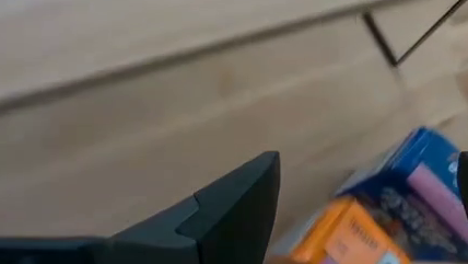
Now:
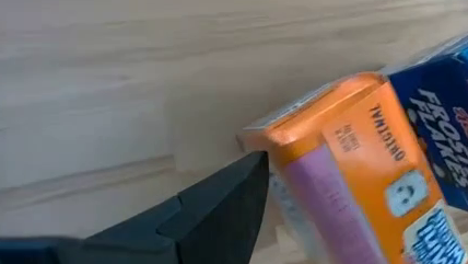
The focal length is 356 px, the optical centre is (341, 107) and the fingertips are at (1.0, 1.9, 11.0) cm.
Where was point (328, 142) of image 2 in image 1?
[329, 253]
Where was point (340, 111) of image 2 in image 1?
[331, 231]
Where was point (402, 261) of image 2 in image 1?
out of view
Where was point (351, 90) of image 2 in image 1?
[334, 214]
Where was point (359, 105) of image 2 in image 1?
[341, 223]
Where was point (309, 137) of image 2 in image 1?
[318, 254]
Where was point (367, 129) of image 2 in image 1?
[351, 237]
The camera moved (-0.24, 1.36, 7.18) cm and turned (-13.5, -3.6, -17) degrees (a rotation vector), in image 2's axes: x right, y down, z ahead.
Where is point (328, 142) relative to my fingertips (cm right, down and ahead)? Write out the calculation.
Match in image 1: (329, 253)
Lens distortion: small, but there's too little parallax to triangulate reliably
Estimated depth ≈ 10.3 cm
Right of the camera = (x - centre x) · depth / focal length = (328 - 341) · 10.3 / 356 = -0.4 cm
Down from the camera = (y - centre y) · depth / focal length = (142 - 107) · 10.3 / 356 = 1.0 cm
From the fingertips = (right, down, depth) - fingertips = (-0.4, 1.0, 10.3) - (1.0, 1.9, 11.0) = (-1.4, -0.9, -0.7) cm
Would closing now pinch that exact spot? maybe
